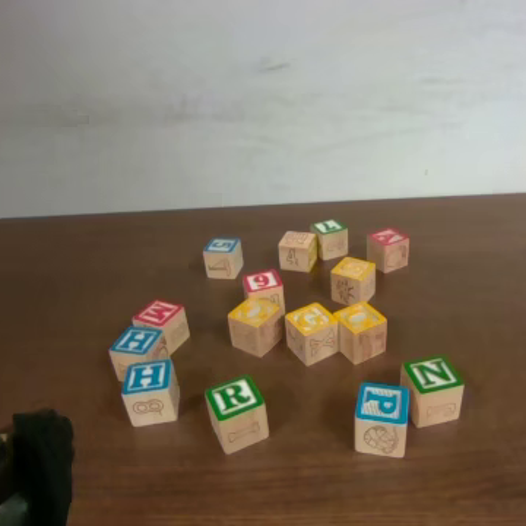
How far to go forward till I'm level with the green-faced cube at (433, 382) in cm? 16.3 cm
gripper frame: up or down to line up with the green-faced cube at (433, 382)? down
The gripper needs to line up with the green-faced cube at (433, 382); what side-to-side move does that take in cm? 8.0 cm to the right
